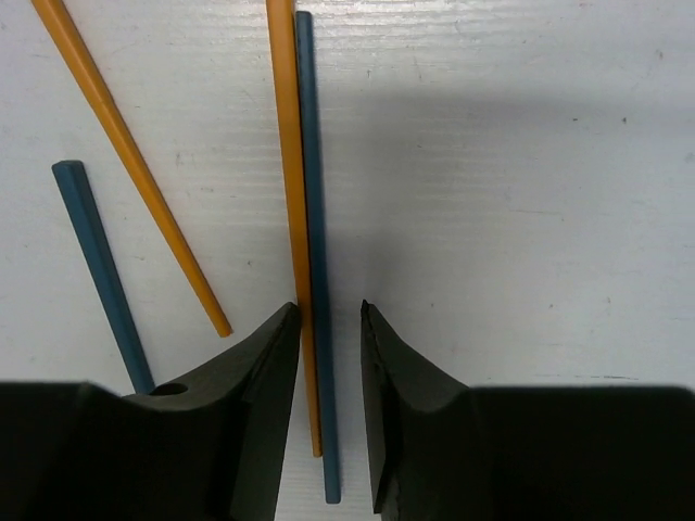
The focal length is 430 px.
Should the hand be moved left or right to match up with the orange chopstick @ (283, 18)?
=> Left
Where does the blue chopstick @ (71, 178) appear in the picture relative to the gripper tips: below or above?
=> Above
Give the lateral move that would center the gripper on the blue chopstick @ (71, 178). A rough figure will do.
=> 8 cm left
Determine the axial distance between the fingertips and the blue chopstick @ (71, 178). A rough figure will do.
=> About 2 cm
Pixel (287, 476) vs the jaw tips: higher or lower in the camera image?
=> Lower
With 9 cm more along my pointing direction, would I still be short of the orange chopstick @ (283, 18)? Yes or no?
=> No
